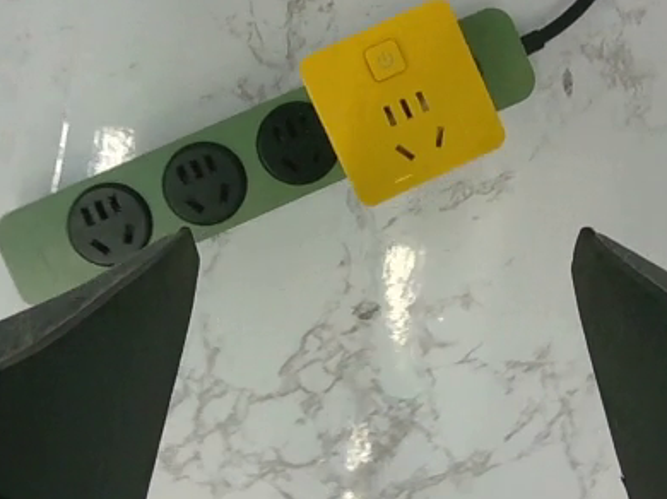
**Suppose the camera faces due south. Is the yellow plug on the west or east side of the green power strip?**
West.

**Would pulling the green power strip toward the yellow plug mean dragging it to the left in the image?**
No.

**If the items were listed from top to bottom as they appear in the image, would the green power strip come before the yellow plug?**
No.

**When handing tools across in bottom-to-top image order, which of the yellow plug or the green power strip passes over last?**
The yellow plug.

